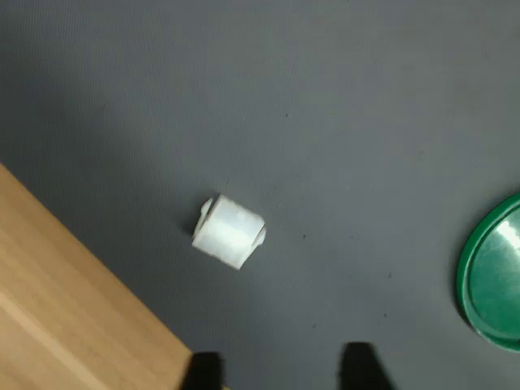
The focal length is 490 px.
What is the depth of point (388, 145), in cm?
22.7
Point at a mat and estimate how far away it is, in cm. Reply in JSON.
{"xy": [325, 97], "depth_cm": 21.8}
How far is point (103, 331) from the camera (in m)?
0.237
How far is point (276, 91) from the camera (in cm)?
21.6
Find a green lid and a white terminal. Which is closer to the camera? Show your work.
Green lid: pixel (496, 284), depth ≈ 24.7 cm
White terminal: pixel (229, 231), depth ≈ 21.9 cm
Depths: 21.9 < 24.7
Closer: white terminal
